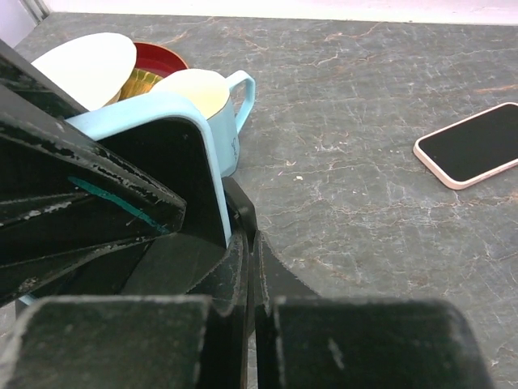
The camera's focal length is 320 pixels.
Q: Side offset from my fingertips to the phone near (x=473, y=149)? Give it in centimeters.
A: 24.8 centimeters right
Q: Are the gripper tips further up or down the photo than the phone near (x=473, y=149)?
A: down
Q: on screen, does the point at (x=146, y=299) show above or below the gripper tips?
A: below
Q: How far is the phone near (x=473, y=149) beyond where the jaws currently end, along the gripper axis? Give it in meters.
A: roughly 0.187 meters
